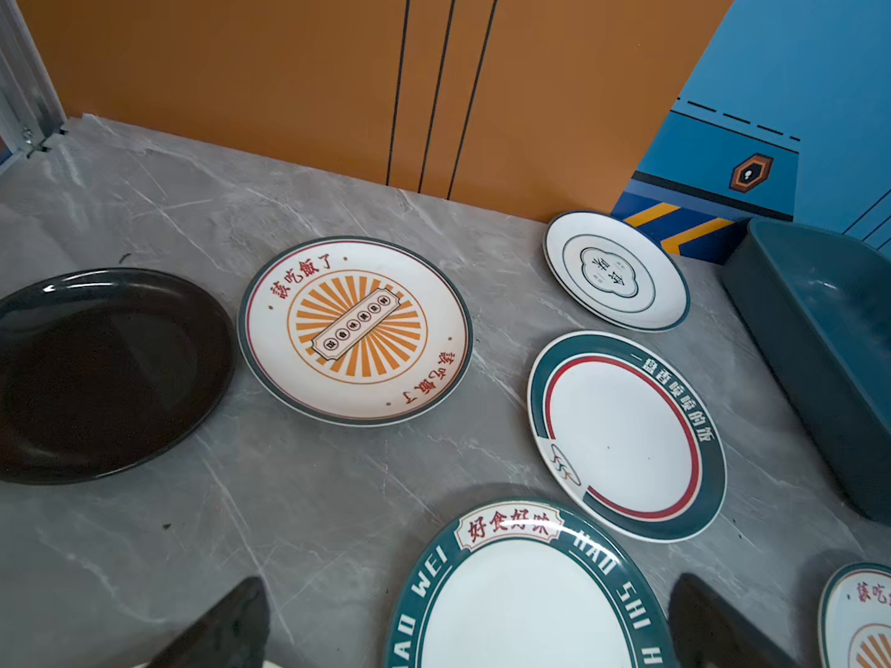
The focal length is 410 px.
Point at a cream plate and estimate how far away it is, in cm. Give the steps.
Location: (357, 337)
Endpoints: (238, 331), (472, 331)
Apparent size = 472 - 238 = 234 px
Physical size ≈ 17.7 cm
Depth = focal length · physical size / apparent size = 410 · 17.7 / 234 = 31.0 cm
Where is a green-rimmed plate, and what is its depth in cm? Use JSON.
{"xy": [624, 430], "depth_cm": 36.8}
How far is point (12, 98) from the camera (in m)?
0.372
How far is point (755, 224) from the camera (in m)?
0.499
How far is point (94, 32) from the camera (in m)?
0.364
